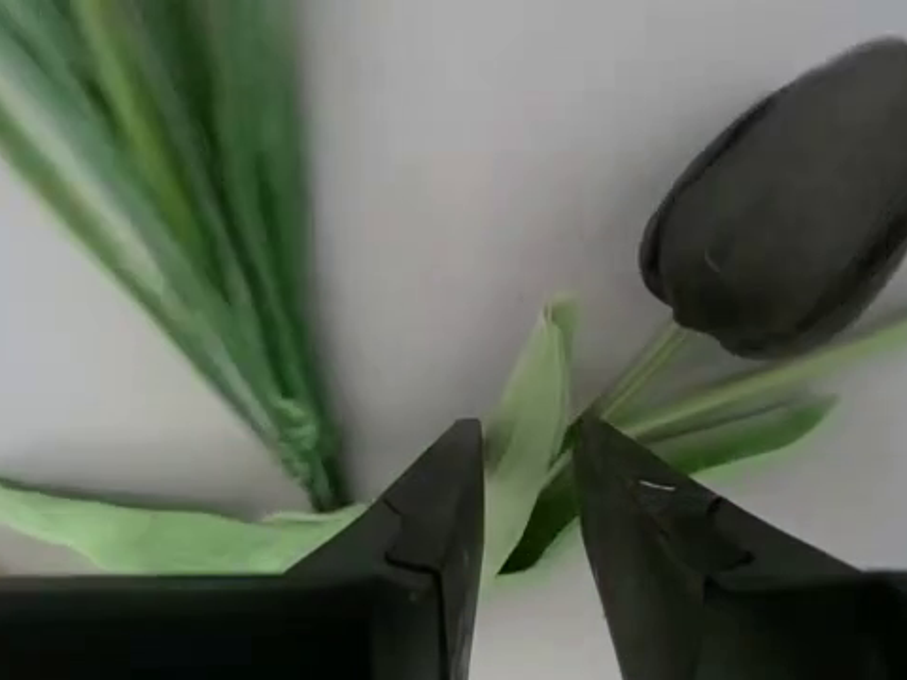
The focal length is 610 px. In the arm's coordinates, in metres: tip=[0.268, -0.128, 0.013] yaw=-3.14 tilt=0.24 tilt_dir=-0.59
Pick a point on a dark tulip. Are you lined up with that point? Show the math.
Dark tulip: at (804, 197)
Spot straight below the gripper: (534, 430)
Gap right in the image ≈ 0.037 m
Gap up in the image ≈ 0.043 m
Image right, in the arm's axes = (cos(yaw), sin(yaw)) = (cos(-3.14), sin(-3.14)) = (-1.000, -0.002)
Image up, in the arm's axes = (-sin(yaw), cos(yaw)) = (0.002, -1.000)
Move = gap right × image right + gap up × image up = 0.037 × (-1.000, -0.002) + 0.043 × (0.002, -1.000) = (-0.037, -0.043) m
Target = tip + move = (0.268, -0.128) + (-0.037, -0.043) = (0.231, -0.171) m
Length of the move = √((-0.037)² + (-0.043)²) = 0.057 m
Lined up (within 0.02 m)? 0.057 ≥ 0.02, so no
